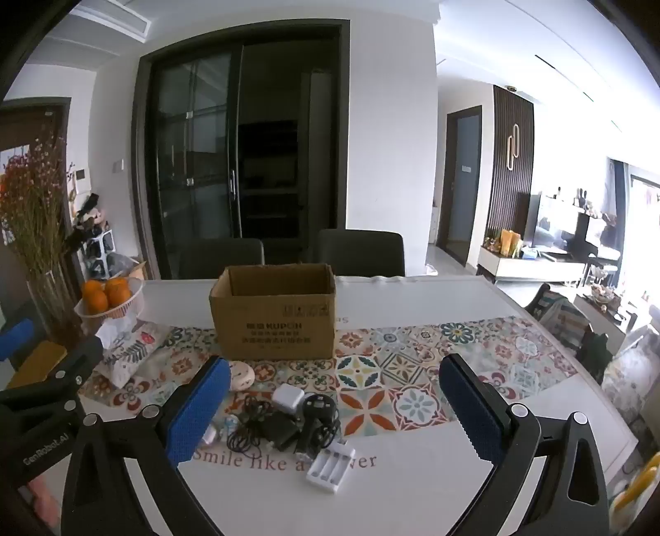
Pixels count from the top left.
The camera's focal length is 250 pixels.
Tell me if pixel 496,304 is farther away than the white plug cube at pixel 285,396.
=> yes
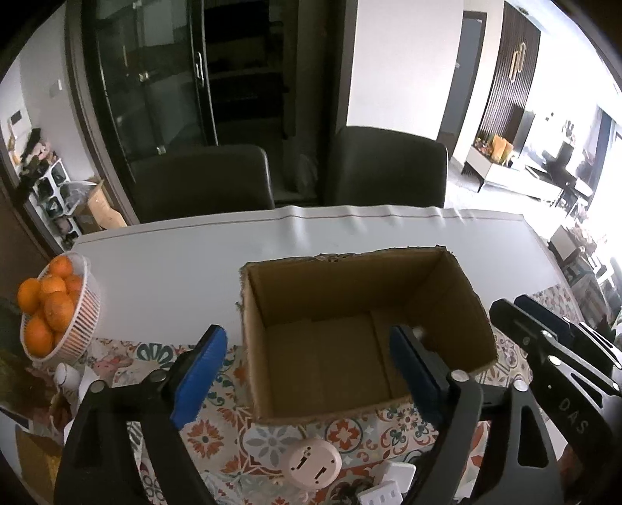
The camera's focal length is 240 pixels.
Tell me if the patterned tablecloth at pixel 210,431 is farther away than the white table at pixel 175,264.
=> no
